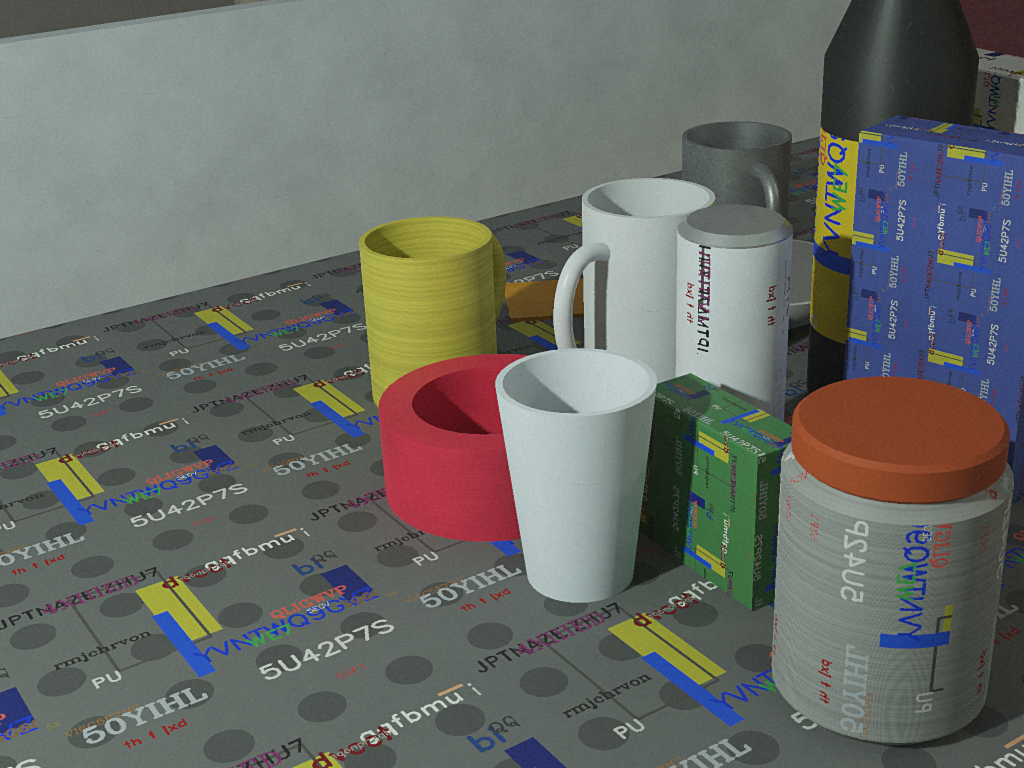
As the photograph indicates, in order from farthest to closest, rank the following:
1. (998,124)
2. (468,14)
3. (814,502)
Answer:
(468,14) > (998,124) > (814,502)

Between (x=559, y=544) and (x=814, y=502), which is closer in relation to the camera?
(x=814, y=502)

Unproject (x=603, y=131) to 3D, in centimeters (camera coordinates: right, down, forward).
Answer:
(8.2, -22.7, 125.8)

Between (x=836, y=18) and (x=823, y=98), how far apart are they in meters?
0.703

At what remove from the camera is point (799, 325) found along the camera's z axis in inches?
33.62

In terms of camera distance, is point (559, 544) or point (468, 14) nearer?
point (559, 544)

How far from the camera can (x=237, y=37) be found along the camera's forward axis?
1.037 m

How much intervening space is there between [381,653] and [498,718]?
6.6cm

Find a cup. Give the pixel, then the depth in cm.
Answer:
(577, 466), 57.1 cm

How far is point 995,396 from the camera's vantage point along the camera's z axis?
25.66 inches

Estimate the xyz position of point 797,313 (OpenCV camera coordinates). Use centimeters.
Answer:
(17.0, -4.2, 83.3)

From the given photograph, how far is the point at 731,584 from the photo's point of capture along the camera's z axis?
1.981 feet

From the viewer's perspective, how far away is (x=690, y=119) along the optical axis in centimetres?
131.1

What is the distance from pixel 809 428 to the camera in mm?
493

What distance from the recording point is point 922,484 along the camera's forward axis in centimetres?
46.6

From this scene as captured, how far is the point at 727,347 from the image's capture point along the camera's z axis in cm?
64.9

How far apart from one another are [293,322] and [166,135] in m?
0.217

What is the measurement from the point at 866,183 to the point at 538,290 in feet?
1.048

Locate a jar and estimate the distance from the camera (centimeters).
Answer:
(890, 557), 47.6 centimeters
